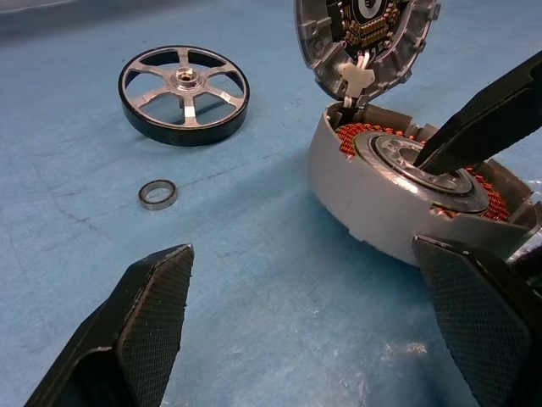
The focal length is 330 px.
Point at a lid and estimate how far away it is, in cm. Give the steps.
Location: (337, 31)
Edges: (301, 52), (420, 52)
Size in pixels = 420 - 301 = 119 px
Real size ≈ 5.5 cm
Depth = focal length × real size / size in pixels = 330 × 5.5 / 119 = 15.3 cm
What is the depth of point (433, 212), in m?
0.111
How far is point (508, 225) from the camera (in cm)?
10.9
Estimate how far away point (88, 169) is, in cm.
20.2
